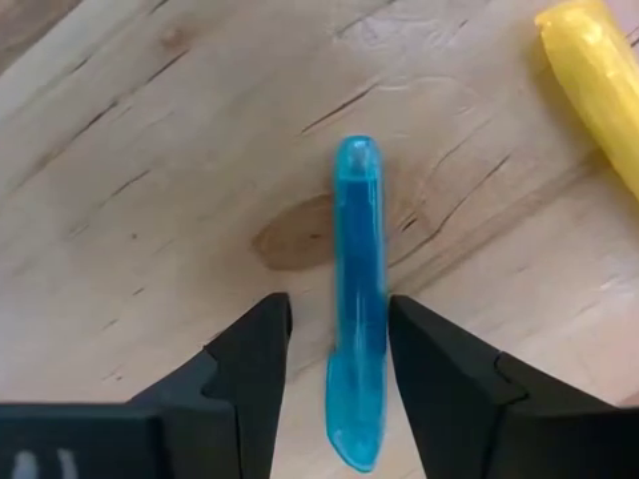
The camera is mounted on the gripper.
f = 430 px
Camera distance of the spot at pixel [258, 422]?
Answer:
7.0 centimeters.
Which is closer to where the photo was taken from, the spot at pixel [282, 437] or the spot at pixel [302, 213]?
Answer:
The spot at pixel [302, 213].
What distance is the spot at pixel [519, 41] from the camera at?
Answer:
7.4 centimeters.
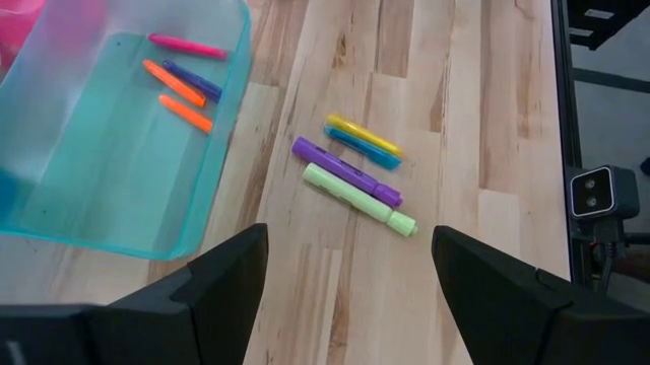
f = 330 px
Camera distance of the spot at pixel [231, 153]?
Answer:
33.9 centimeters.
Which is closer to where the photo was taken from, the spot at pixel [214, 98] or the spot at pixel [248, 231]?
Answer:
The spot at pixel [248, 231].
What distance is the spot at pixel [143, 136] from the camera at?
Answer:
33.8 centimeters.
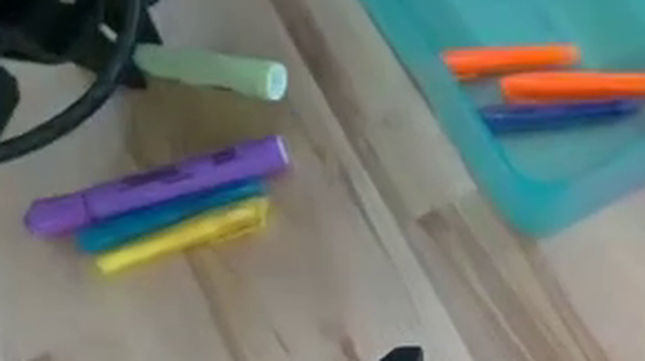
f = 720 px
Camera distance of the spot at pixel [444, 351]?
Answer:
31.1 centimeters.
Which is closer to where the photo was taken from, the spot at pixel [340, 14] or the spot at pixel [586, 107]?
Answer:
The spot at pixel [586, 107].
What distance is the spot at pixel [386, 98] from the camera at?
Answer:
38.1 centimeters.
